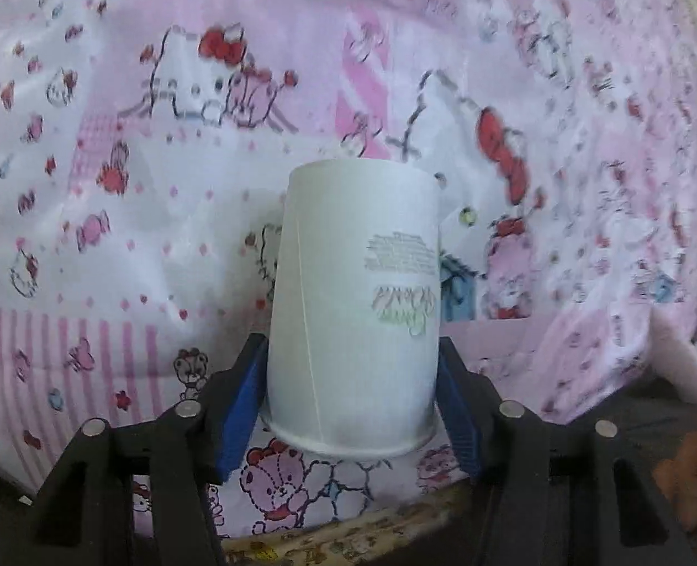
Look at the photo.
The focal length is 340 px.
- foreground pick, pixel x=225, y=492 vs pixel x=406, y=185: Pixel x=406, y=185
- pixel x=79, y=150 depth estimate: 10.1 cm
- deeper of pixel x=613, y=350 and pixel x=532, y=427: Pixel x=613, y=350
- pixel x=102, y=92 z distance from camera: 10.1 cm
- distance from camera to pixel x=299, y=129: 13.9 cm
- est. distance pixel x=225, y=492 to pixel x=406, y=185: 16.2 cm
